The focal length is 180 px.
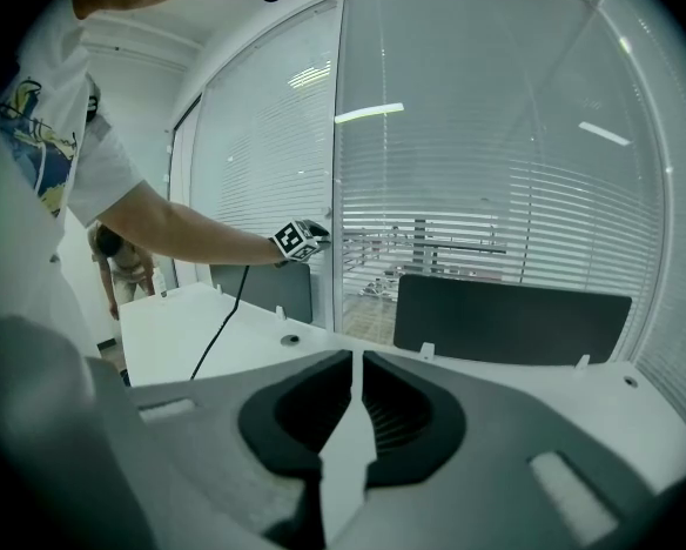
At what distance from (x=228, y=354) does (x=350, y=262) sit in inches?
19.08

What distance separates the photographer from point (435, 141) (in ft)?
1.183

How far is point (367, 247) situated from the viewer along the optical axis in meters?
0.518

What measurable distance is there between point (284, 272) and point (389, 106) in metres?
0.650

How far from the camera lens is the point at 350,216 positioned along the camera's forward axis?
0.520 metres

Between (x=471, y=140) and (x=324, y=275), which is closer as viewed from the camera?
(x=471, y=140)

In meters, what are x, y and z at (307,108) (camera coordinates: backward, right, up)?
(-0.488, -0.141, 0.599)

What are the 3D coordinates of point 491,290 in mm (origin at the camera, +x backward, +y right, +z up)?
(-353, 362, -44)

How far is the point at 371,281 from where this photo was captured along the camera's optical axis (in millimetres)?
535

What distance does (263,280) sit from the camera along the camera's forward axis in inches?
27.99

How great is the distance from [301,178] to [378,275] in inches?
16.79

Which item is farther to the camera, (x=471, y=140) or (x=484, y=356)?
(x=484, y=356)

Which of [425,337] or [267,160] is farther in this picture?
[267,160]

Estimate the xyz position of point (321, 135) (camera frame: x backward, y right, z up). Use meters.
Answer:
(-0.491, -0.079, 0.460)

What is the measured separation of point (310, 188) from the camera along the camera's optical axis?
55.5 cm

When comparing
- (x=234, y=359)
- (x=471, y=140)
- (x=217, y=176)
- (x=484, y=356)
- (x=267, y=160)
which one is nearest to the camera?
(x=471, y=140)

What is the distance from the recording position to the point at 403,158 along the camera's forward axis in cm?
41.1

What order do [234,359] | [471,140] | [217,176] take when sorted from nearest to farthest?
[471,140] → [234,359] → [217,176]

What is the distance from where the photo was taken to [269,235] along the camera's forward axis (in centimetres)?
68.7

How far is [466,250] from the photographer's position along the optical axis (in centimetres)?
39.4

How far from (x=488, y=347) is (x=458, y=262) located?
0.251 metres

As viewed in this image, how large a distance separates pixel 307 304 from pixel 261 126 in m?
0.788

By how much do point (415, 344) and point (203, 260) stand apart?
558 mm
